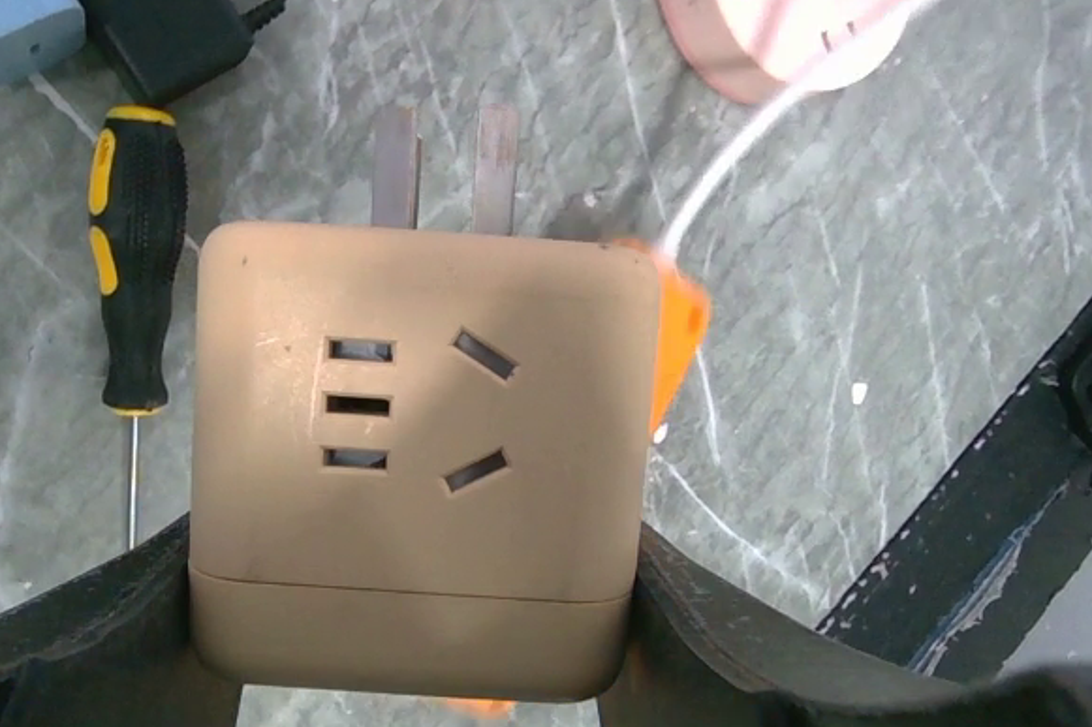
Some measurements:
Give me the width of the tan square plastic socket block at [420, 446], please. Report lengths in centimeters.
5.2cm
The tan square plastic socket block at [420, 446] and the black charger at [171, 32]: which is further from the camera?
the black charger
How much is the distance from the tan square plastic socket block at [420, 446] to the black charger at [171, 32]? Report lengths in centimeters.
17.3cm
